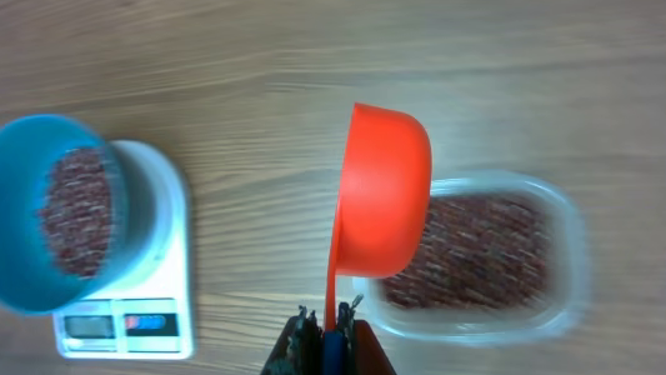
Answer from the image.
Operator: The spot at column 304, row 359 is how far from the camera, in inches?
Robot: 2.8 in.
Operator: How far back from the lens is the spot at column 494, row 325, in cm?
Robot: 28.4 cm.
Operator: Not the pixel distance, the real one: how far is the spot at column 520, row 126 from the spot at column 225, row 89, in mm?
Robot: 290 mm.
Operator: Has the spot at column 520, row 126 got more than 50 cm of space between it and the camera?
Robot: Nope.
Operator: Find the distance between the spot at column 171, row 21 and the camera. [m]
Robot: 0.447 m.
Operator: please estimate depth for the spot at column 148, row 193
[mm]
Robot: 375 mm.
